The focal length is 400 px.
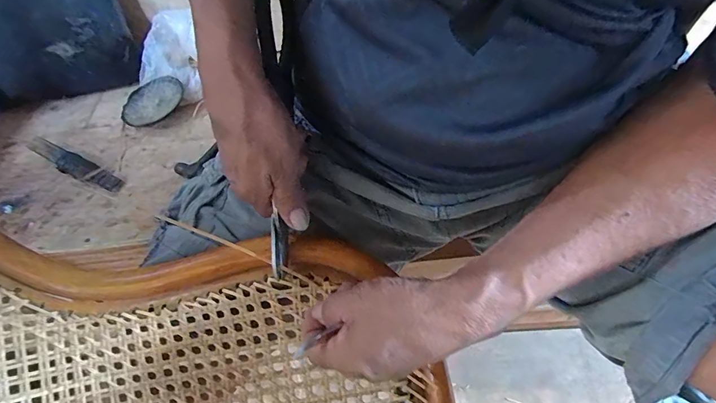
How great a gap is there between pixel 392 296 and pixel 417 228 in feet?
0.350

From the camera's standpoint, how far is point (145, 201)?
1.593 ft

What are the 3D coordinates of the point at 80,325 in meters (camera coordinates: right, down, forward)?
(-0.237, 0.105, 0.326)

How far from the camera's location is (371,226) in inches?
14.59

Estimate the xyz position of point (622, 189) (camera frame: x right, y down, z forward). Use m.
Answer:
(0.151, -0.006, 0.238)

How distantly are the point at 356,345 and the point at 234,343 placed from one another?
0.130m

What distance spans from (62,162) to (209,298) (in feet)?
1.113

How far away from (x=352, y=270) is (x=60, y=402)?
0.261m

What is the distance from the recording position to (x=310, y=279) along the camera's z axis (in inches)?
13.24

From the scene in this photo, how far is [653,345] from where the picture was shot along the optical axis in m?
0.262

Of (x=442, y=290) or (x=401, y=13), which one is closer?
(x=401, y=13)

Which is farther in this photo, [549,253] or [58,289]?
[58,289]

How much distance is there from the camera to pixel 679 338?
0.244 meters

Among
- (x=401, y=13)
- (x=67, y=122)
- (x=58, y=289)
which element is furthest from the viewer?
(x=67, y=122)

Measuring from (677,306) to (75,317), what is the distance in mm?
438

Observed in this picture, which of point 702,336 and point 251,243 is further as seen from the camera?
point 251,243

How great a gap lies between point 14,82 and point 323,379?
0.626 meters

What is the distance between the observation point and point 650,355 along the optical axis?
0.268m

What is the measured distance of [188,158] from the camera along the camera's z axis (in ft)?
1.744

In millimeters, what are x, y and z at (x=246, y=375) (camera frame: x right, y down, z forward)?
(-94, 146, 328)

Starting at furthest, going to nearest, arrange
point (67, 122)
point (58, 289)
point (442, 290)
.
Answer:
point (67, 122) → point (58, 289) → point (442, 290)

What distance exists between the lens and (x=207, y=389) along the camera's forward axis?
0.325 metres

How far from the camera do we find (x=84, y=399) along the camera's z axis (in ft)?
1.030
